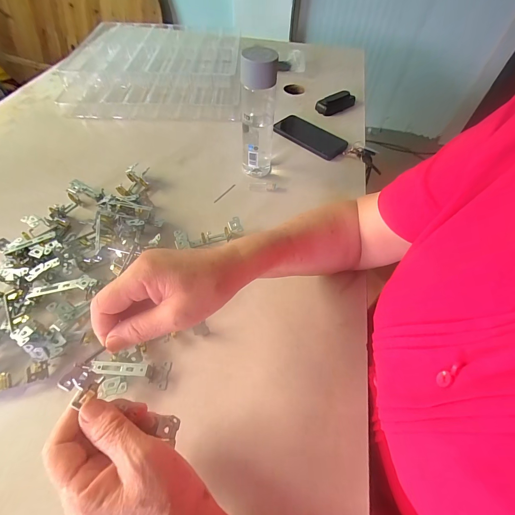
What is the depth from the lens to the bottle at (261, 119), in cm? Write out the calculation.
Edges: (259, 45), (259, 177)
Actual span across the view ≈ 23.1 cm
Apparent span = 177 − 45 = 132 px
Focal length ≈ 280 px
Distance = focal length × actual span ÷ apparent span = 280 × 23.1 ÷ 132 = 49.0 cm
